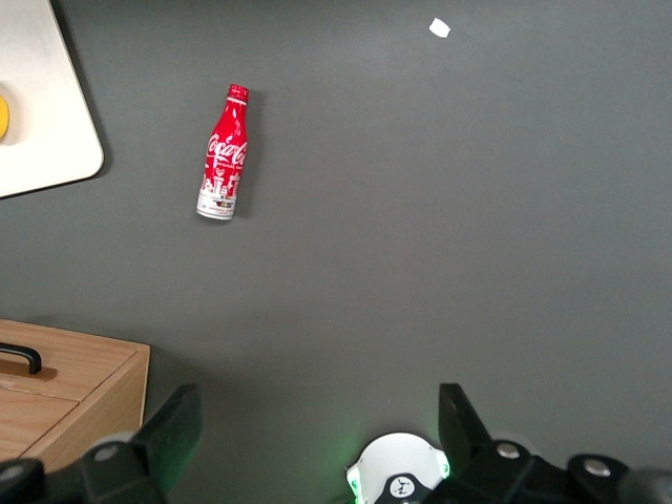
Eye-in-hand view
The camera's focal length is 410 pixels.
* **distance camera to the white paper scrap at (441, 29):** 579mm.
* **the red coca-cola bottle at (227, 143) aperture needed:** 54mm.
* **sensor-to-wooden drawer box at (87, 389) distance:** 538mm.
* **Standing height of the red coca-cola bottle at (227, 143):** 43mm.
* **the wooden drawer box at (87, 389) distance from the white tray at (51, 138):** 367mm.
